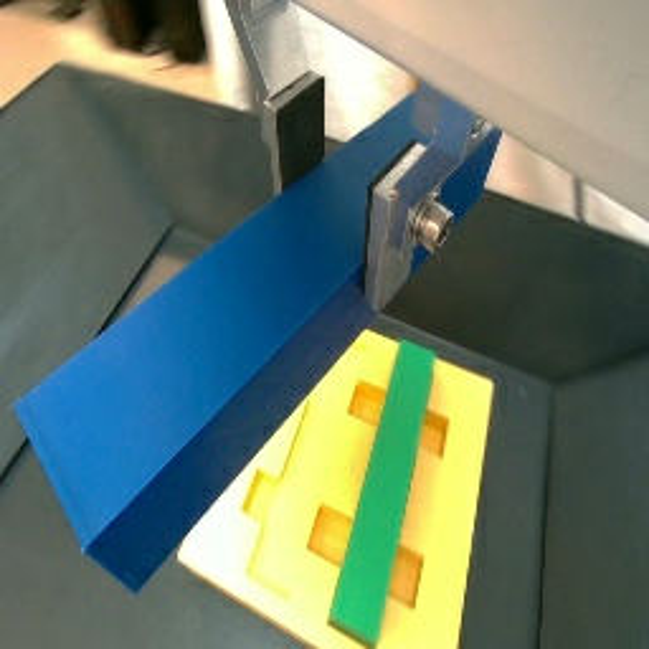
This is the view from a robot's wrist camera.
Report the depth value at the surface at (323, 551). Measure in mm. No need to be exact.
359
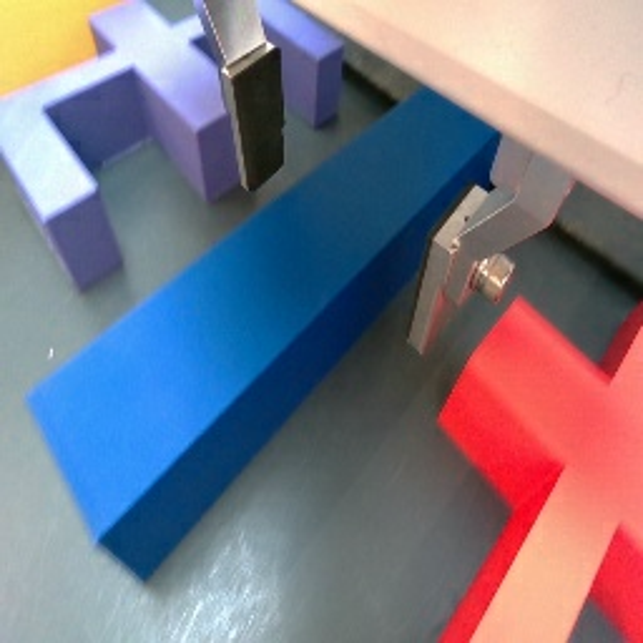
Report the depth value at the surface at (297, 116). Measure in mm. No need to be exact.
226
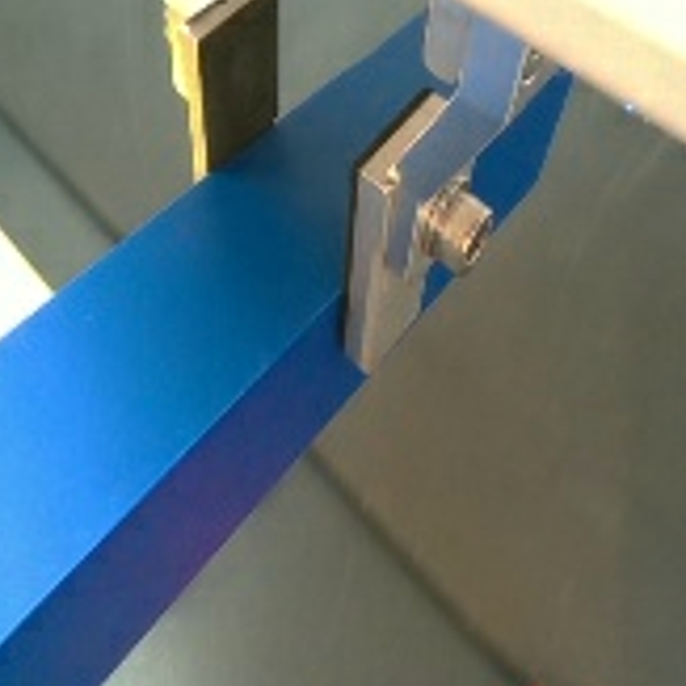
Report the depth value at the surface at (132, 187). Measure in mm. No need to be exact.
452
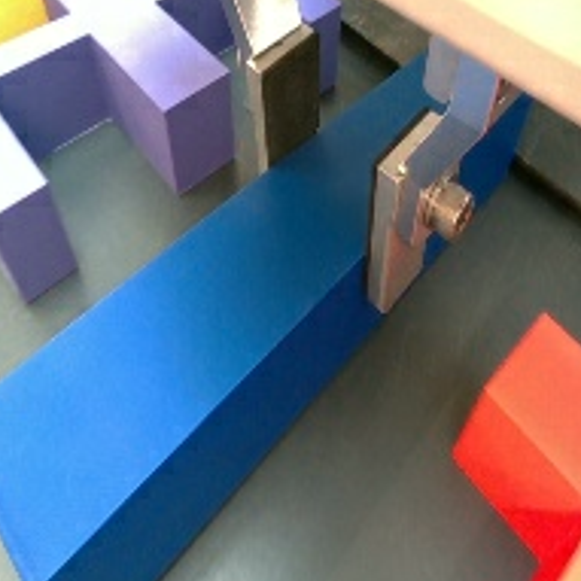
Report the depth value at the surface at (290, 132). Measure in mm. No need to be exact.
147
